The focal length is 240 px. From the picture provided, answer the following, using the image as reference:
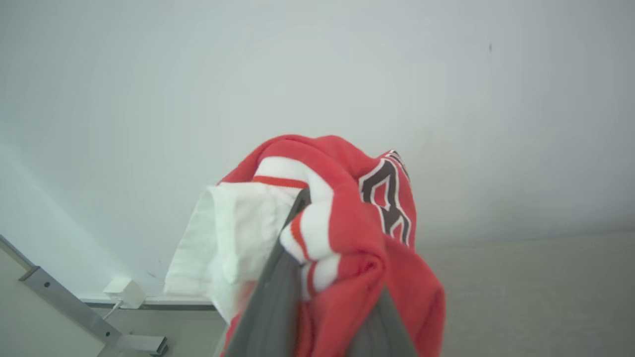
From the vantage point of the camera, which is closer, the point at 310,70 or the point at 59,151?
the point at 310,70

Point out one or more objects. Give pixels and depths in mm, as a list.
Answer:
- metal rail (75, 307): 563 mm
- small white adapter (124, 291): 681 mm

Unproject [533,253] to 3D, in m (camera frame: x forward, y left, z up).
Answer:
(0.306, -0.284, -0.086)

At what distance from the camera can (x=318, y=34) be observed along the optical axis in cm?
32.8

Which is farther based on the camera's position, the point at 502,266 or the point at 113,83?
the point at 113,83

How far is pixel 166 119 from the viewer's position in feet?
1.36

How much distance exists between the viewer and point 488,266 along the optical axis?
0.999 ft

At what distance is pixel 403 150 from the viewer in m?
0.39

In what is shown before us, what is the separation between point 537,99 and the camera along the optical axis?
1.075 ft

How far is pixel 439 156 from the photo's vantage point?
38.7 cm

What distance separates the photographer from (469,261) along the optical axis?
1.052 feet

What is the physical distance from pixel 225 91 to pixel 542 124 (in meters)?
0.49

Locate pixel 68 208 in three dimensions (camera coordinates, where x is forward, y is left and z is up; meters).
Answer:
(0.562, 0.622, -0.048)

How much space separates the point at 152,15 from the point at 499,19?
479 millimetres

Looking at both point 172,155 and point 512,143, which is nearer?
point 512,143

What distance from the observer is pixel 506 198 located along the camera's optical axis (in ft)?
1.33

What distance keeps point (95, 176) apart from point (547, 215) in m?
0.90

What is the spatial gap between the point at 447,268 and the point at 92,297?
1.01 m
